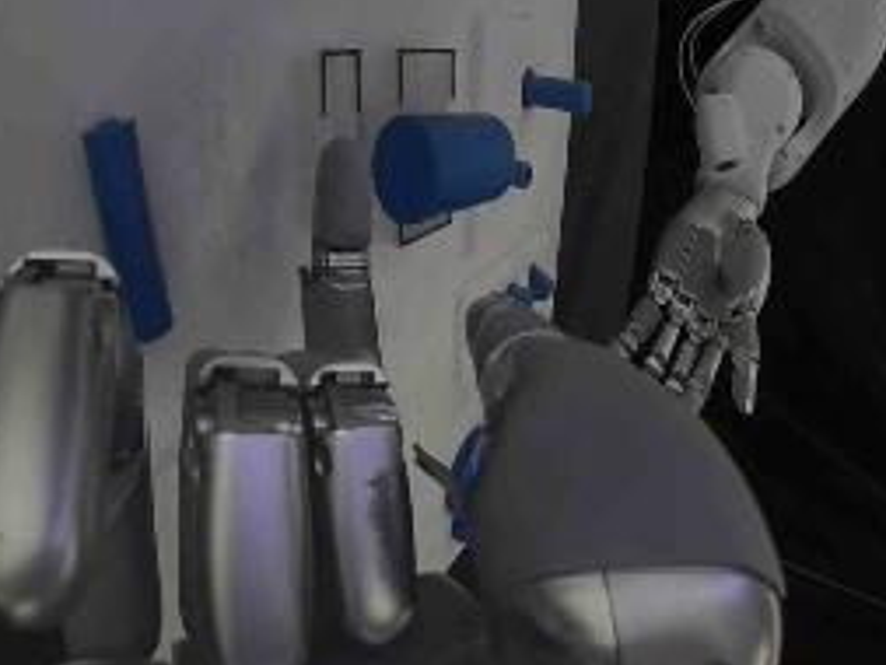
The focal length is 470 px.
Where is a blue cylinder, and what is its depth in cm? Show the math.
Location: (110, 148)
Edges: (106, 120), (149, 340)
Size in the image = sqrt((149 - 106)**2 + (340 - 120)**2) = 224 px
Actual size ~ 5.2 cm
Depth = focal length * actual size / size in the image = 470 * 5.2 / 224 = 10.9 cm
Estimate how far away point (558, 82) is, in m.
0.254
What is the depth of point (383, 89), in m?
0.186
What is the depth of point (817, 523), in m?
0.644
